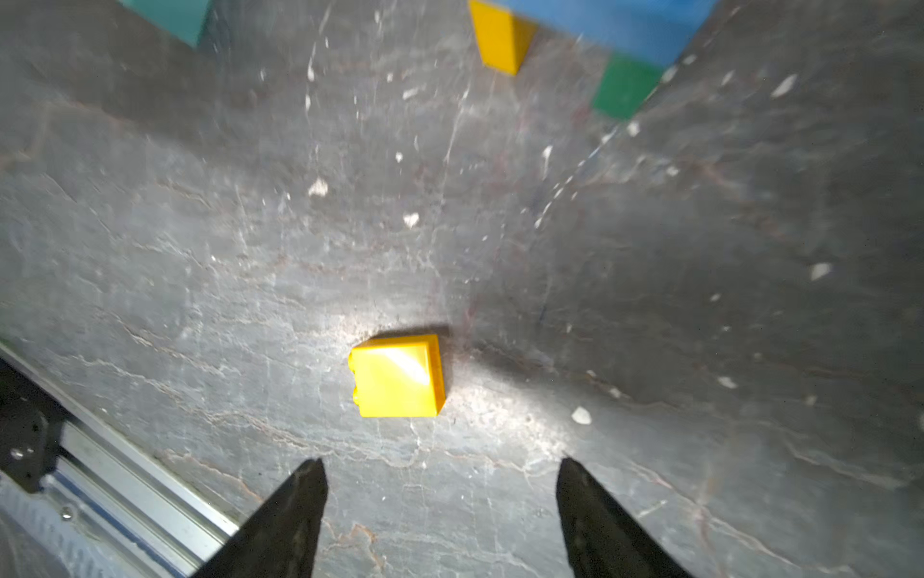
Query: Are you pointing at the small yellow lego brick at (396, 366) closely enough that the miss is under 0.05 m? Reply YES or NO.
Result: YES
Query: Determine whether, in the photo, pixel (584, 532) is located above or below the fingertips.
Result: below
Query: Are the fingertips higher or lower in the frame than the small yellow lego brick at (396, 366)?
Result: lower
